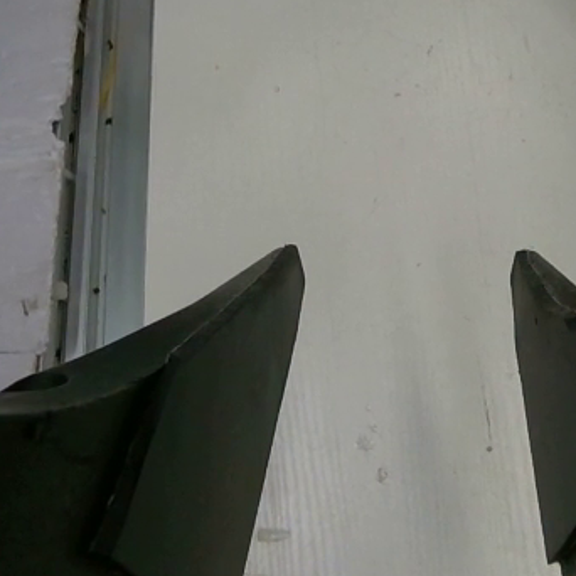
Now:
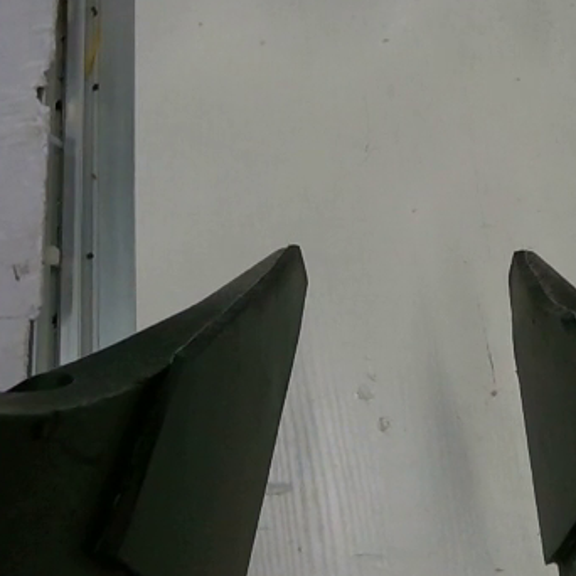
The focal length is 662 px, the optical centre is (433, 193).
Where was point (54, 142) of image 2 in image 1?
[67, 175]
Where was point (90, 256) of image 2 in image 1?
[96, 291]
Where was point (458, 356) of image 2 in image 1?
[457, 411]
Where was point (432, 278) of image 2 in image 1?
[433, 333]
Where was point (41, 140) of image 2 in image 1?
[55, 175]
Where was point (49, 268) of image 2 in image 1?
[57, 303]
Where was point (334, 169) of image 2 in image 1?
[342, 219]
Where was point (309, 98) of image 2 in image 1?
[320, 148]
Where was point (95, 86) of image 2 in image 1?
[108, 120]
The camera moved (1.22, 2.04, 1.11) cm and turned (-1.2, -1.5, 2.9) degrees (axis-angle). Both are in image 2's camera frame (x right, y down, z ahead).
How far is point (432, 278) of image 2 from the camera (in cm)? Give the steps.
Match in image 1: (433, 333)
Lens distortion: small
Without the rotation = (433, 333) rotated by (1.2, 1.5, -2.9) degrees = (457, 318)
Disparity in y = 318 - 278 = 40 px
Pixels from centre = 318 - 193 = 125 px
Depth = (focal length * move down - pixels from centre * move ahead) / disparity = (662 * 2.04 - 125 * 1.11) / 40 = (1350.48 - 138.75) / 40 = 1211.73 / 40 = 30.3 cm
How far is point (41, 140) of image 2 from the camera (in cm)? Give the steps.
Match in image 1: (55, 175)
Lens distortion: small
Without the rotation = (55, 175) rotated by (1.2, 1.5, -2.9) degrees = (77, 180)
Disparity in y = 180 - 140 = 40 px
Pixels from centre = 180 - 193 = -13 px
Depth = (focal length * move down - pixels from centre * move ahead) / disparity = (662 * 2.04 - (-13) * 1.11) / 40 = (1350.48 - (-14.43)) / 40 = 1364.91 / 40 = 34.1 cm
